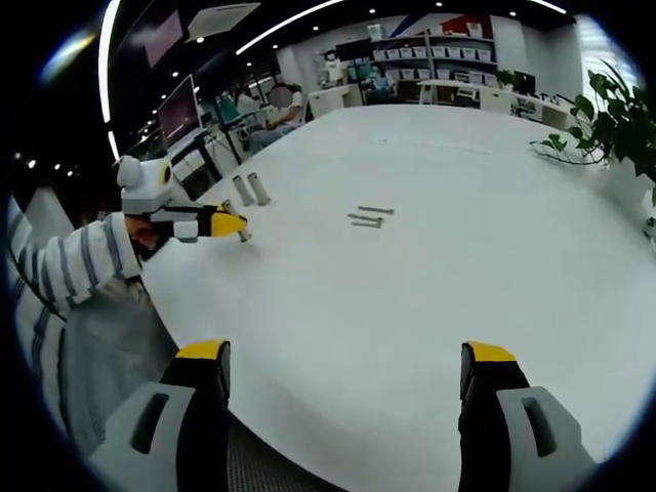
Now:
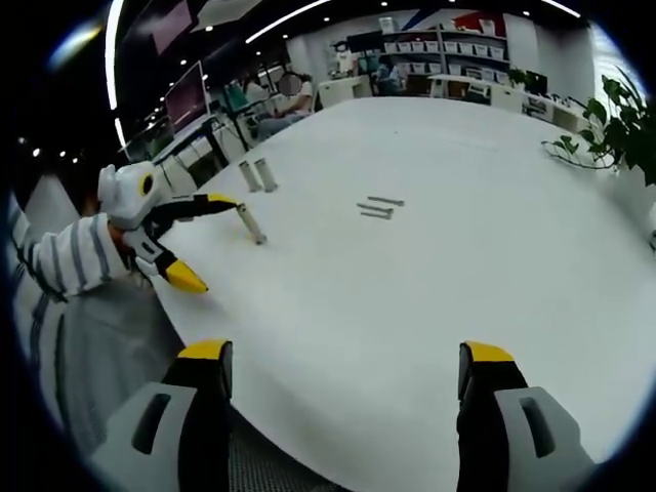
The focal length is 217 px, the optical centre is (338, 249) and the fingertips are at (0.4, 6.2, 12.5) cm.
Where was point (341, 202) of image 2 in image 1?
[334, 213]
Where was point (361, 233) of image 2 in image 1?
[354, 242]
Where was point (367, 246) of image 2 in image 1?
[359, 255]
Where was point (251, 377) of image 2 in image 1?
[250, 381]
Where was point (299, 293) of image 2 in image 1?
[295, 303]
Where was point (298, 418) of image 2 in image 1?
[298, 421]
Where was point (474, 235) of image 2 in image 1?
[465, 239]
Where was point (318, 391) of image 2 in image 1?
[314, 394]
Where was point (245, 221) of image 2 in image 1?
[240, 235]
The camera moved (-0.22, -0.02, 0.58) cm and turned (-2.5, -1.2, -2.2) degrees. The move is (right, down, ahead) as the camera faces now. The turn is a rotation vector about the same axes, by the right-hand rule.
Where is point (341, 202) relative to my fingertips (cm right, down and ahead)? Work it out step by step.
Same point in image 1: (334, 213)
Lens distortion: small
Corrected for the turn = (334, 213) rotated by (2.5, 1.2, 2.2) degrees = (340, 203)
Shift in x = 340 - 341 = -1 px, too small to triangulate
Depth by eye ≈ 30.9 cm
Right of the camera = (x - centre x) * depth / focal length = (341 - 338) * 30.9 / 217 = 0.4 cm
Down from the camera = (y - centre y) * depth / focal length = (202 - 249) * 30.9 / 217 = -6.7 cm
From the fingertips = (right, down, depth) - fingertips = (0.4, -6.7, 30.9) - (0.4, 6.2, 12.5) = (0.0, -12.9, 18.4) cm
Between the fingers? no
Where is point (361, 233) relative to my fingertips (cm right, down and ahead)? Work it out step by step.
Same point in image 1: (354, 242)
Lens distortion: small
Corrected for the turn = (354, 242) rotated by (2.5, 1.2, 2.2) degrees = (359, 233)
Shift in x = 359 - 361 = -2 px, too small to triangulate
Depth by eye ≈ 25.7 cm
Right of the camera = (x - centre x) * depth / focal length = (361 - 338) * 25.7 / 217 = 2.7 cm
Down from the camera = (y - centre y) * depth / focal length = (233 - 249) * 25.7 / 217 = -1.9 cm
From the fingertips = (right, down, depth) - fingertips = (2.7, -1.9, 25.7) - (0.4, 6.2, 12.5) = (2.3, -8.1, 13.2) cm
Between the fingers? no
